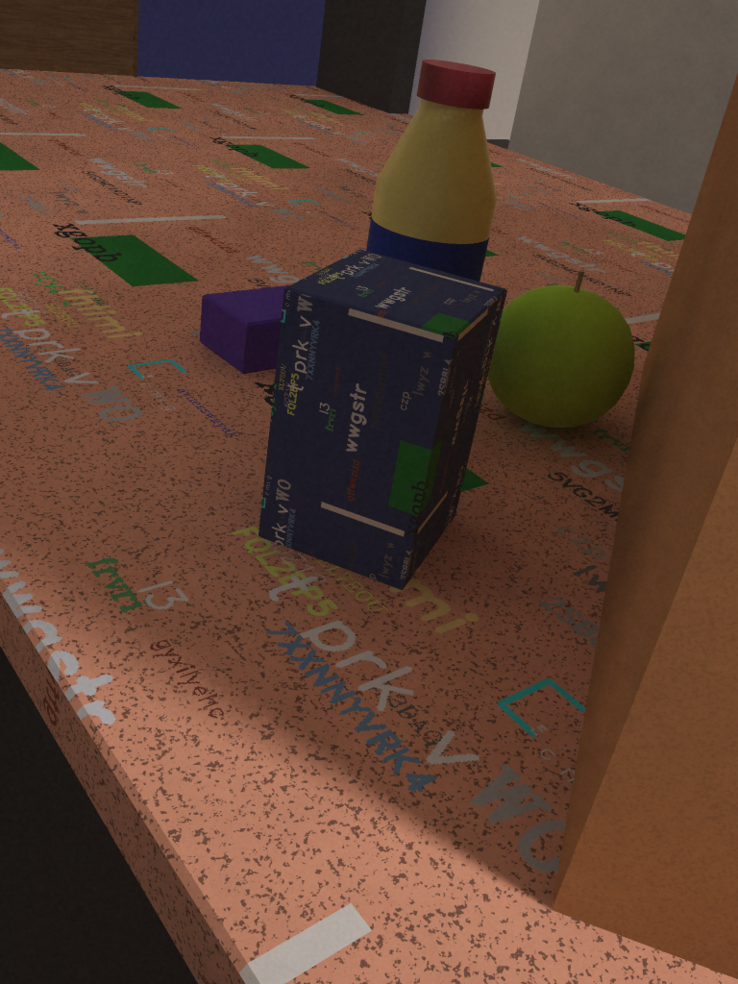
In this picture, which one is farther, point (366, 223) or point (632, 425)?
point (366, 223)

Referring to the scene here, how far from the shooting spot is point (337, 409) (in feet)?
1.01

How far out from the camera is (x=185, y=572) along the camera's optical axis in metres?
0.32

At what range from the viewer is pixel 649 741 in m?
0.20

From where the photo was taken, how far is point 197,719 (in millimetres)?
263

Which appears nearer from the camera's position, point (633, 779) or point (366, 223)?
point (633, 779)

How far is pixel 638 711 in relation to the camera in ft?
0.63

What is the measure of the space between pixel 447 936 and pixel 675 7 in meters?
5.01

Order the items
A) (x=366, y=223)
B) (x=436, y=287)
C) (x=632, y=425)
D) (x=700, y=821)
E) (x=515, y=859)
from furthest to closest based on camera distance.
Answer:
1. (x=366, y=223)
2. (x=632, y=425)
3. (x=436, y=287)
4. (x=515, y=859)
5. (x=700, y=821)

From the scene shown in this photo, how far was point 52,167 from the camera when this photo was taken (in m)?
0.76

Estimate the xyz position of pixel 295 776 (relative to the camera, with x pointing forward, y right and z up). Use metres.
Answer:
(0.251, -0.020, -0.077)

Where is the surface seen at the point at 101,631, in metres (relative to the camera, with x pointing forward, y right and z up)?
(0.289, -0.083, -0.043)

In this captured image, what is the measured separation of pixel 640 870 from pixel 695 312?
0.19 m

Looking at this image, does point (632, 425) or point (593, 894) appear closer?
point (593, 894)

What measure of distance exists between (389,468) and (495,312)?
6.7cm

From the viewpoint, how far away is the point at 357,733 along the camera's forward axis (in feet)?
0.88

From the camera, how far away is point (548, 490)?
0.41 m

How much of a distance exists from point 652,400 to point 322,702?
206 mm

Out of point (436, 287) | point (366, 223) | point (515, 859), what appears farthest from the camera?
point (366, 223)

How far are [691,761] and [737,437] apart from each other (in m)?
0.07

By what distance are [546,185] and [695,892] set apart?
2.950 feet

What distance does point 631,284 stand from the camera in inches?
28.13

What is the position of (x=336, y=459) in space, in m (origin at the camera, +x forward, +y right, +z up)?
(0.317, -0.011, 0.011)
